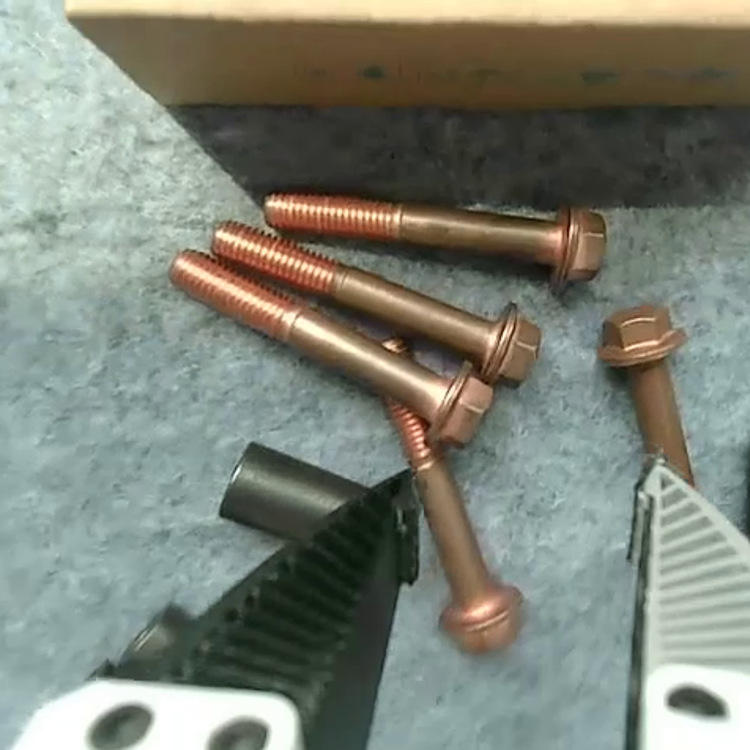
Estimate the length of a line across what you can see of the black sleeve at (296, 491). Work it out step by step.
Physical span: about 1.7 cm
Opposite edges: (279, 537), (307, 463)
Span in pixels = sqrt((307 - 279)^2 + (537 - 463)^2) = 79 px
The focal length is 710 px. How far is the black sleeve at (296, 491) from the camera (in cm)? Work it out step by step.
Distance from the camera = focal length * physical span / span in pixels = 710 * 1.7 / 79 = 15.3 cm
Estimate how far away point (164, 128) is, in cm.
15.7
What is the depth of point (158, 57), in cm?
12.4
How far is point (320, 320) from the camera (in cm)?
15.4
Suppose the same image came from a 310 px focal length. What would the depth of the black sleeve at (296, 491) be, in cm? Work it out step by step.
Distance from the camera = focal length * physical span / span in pixels = 310 * 1.7 / 79 = 6.7 cm
